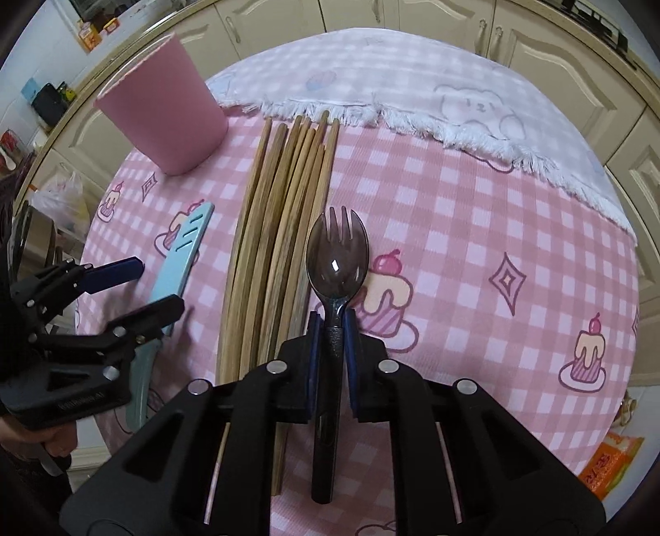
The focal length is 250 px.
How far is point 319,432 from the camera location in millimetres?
93

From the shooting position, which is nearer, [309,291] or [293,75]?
[309,291]

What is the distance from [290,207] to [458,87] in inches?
7.26

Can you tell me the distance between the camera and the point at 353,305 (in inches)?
5.08

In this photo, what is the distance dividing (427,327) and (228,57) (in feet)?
3.807

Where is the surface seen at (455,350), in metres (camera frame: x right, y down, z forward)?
(0.062, 0.049, 0.112)

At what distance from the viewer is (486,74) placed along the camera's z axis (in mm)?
175

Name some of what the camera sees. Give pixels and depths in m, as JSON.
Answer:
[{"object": "dark spork", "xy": [336, 264], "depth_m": 0.130}]

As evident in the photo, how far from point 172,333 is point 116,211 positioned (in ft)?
0.560

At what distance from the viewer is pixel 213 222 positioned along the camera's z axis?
164 millimetres

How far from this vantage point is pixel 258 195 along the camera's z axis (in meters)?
0.160

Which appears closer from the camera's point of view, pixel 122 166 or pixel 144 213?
pixel 144 213

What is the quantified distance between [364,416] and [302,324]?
0.071 metres

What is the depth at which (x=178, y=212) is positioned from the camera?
175 mm

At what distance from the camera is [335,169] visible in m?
0.161

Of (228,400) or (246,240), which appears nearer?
(228,400)

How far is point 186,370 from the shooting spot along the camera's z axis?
131 mm

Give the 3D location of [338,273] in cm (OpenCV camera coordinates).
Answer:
(0.3, 1.0, 12.8)
